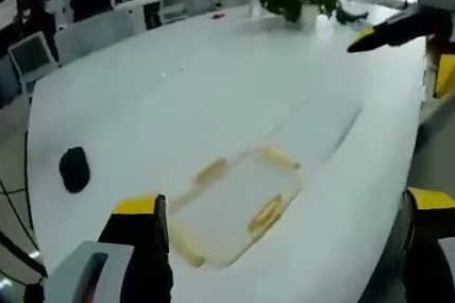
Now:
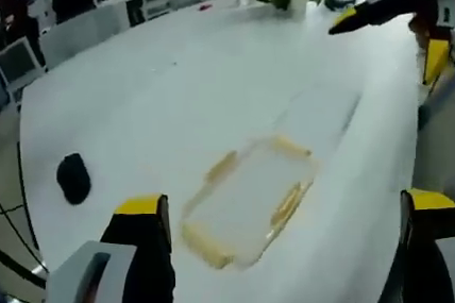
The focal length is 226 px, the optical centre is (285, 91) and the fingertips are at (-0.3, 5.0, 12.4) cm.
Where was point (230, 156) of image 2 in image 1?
[218, 163]
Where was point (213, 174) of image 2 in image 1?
[200, 179]
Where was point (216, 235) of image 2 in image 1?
[197, 236]
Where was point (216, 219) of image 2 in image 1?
[199, 221]
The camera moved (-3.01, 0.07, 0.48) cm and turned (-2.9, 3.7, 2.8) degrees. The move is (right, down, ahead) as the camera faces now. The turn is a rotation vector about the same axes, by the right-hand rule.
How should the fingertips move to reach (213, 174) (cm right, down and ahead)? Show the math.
In image 1: (200, 179)
Lens distortion: too large to triangulate
Estimated depth: about 25.9 cm
Right of the camera: about -9.0 cm
Down from the camera: about 10.4 cm
Offset = (right, down, depth) - fingertips = (-9.0, 10.4, 25.9) - (-0.3, 5.0, 12.4) = (-8.7, 5.4, 13.5) cm
Is that point where the fingertips would close? no
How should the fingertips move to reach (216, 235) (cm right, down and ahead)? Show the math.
In image 1: (197, 236)
Lens distortion: too large to triangulate
Estimated depth: about 21.1 cm
Right of the camera: about -7.9 cm
Down from the camera: about 16.4 cm
Offset = (right, down, depth) - fingertips = (-7.9, 16.4, 21.1) - (-0.3, 5.0, 12.4) = (-7.6, 11.4, 8.7) cm
Is that point where the fingertips would close? no
